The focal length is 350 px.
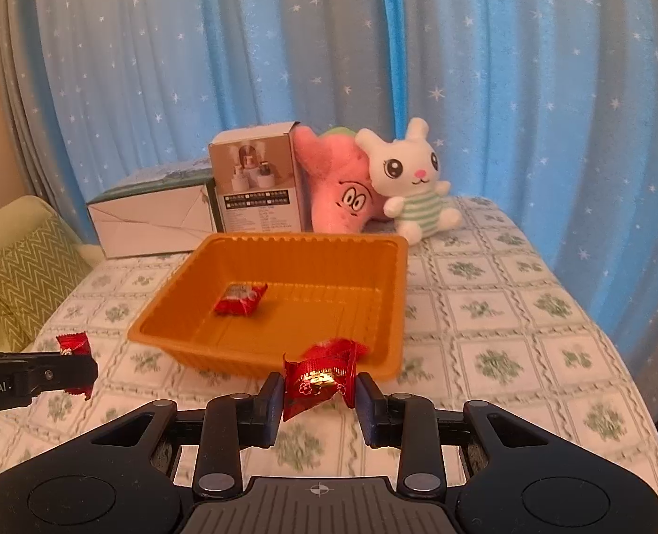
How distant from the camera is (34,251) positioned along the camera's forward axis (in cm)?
92.2

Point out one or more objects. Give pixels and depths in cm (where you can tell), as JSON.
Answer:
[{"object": "small upright carton", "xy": [256, 188], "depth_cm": 54.8}, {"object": "orange plastic tray", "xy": [165, 319], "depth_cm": 36.3}, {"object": "white rabbit plush", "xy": [414, 179], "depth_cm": 49.9}, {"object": "pink plush", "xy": [338, 188], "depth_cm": 54.7}, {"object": "long white box", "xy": [150, 225], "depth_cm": 56.9}, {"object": "cushioned sofa", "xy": [14, 277]}]

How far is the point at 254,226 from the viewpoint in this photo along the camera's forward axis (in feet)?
1.920

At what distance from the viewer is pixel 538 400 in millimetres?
280

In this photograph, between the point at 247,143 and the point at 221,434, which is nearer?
the point at 221,434

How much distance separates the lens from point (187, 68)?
753 millimetres

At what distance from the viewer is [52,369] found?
0.399ft

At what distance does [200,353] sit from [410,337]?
221 millimetres

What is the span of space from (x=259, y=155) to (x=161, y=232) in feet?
0.746

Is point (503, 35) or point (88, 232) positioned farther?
point (88, 232)

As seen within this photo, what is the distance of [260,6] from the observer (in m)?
0.626

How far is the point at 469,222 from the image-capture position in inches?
23.41

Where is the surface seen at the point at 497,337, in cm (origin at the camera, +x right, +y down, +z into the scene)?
(19.0, 7.6, 35.7)

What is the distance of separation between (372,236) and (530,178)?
50.3cm

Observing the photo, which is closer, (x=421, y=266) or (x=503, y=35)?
(x=421, y=266)

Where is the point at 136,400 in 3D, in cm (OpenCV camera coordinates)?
(-21.1, 14.3, 32.4)

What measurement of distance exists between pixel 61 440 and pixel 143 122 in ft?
2.980

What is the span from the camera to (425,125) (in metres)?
0.528
